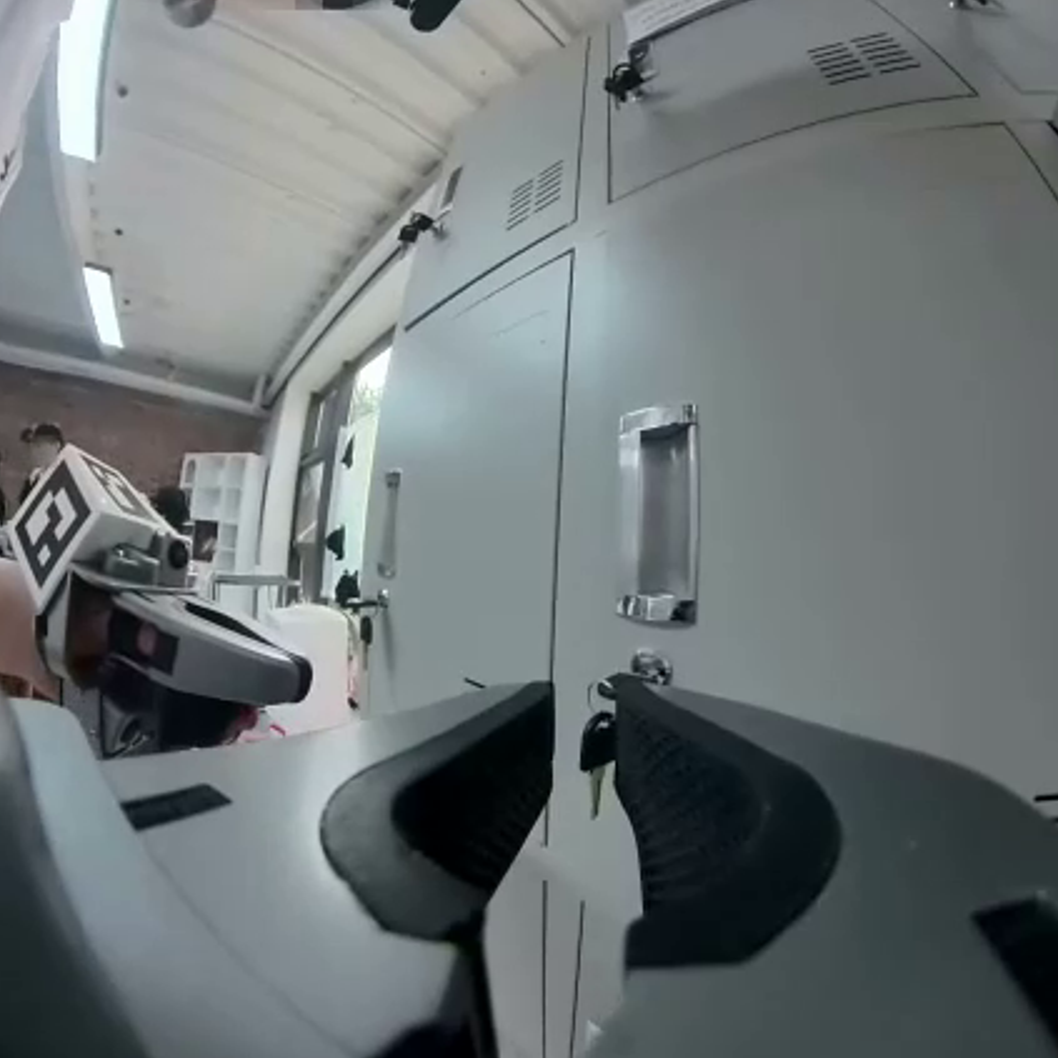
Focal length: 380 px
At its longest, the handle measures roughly 4.3 inches.
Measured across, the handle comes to 1.6 inches.
